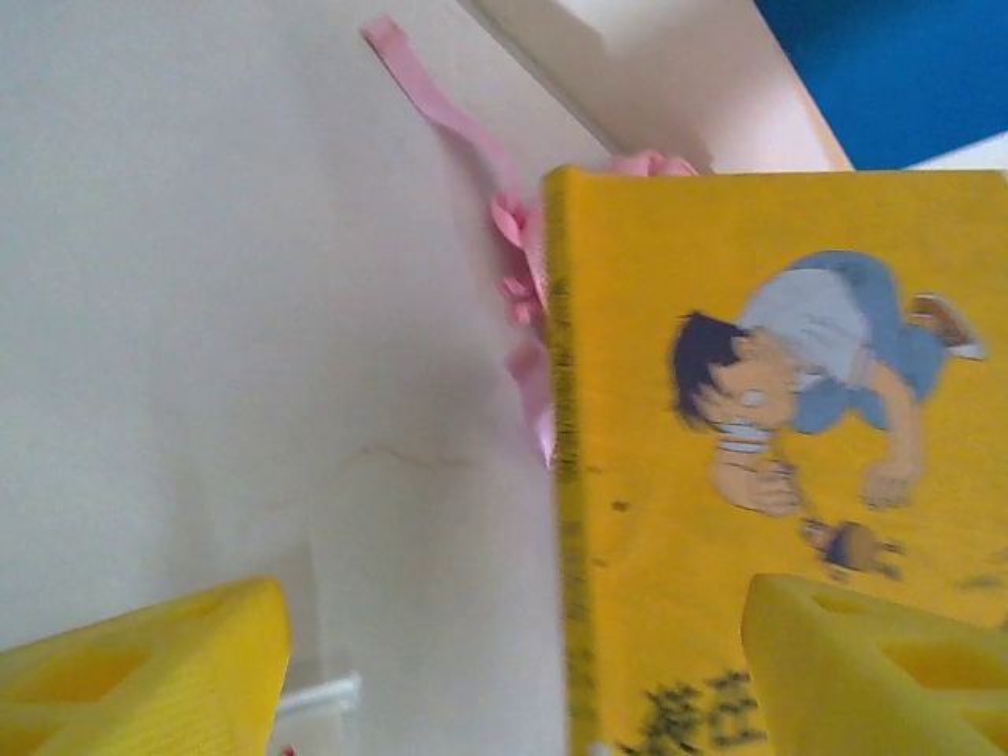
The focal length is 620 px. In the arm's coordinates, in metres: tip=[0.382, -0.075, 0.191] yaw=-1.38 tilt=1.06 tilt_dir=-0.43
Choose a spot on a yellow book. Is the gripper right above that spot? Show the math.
Yellow book: at (778, 347)
Going straight down, the gripper lands at: (153, 592)
Offset right in the picture ~ 0.100 m
Offset up in the picture ~ 0.066 m
Picture right, in the arm's axes = (cos(yaw), sin(yaw)) = (cos(-1.38), sin(-1.38)) = (0.190, -0.982)
Picture up, in the arm's axes = (-sin(yaw), cos(yaw)) = (0.982, 0.190)
Move = offset right * picture right + offset up * picture up = 0.100 * (0.190, -0.982) + 0.066 * (0.982, 0.190) = (0.084, -0.086) m
Goal = tip + move = (0.382, -0.075) + (0.084, -0.086) = (0.466, -0.161) m
Length of the move = sqrt(0.084**2 + (-0.086)**2) = 0.120 m
Lined up (within 0.02 m)? 0.120 >= 0.02, so no
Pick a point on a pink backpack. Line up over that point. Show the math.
Pink backpack: at (520, 221)
Going straight down, the gripper lands at: (153, 592)
Offset right in the picture ~ 0.159 m
Offset up in the picture ~ 0.205 m
Picture right, in the arm's axes = (cos(yaw), sin(yaw)) = (cos(-1.38), sin(-1.38)) = (0.190, -0.982)
Picture up, in the arm's axes = (-sin(yaw), cos(yaw)) = (0.982, 0.190)
Move = offset right * picture right + offset up * picture up = 0.159 * (0.190, -0.982) + 0.205 * (0.982, 0.190) = (0.232, -0.117) m
Goal = tip + move = (0.382, -0.075) + (0.232, -0.117) = (0.614, -0.192) m
Length of the move = sqrt(0.232**2 + (-0.117)**2) = 0.260 m
Lined up to begin with (within 0.02 m)? 0.260 >= 0.02, so no
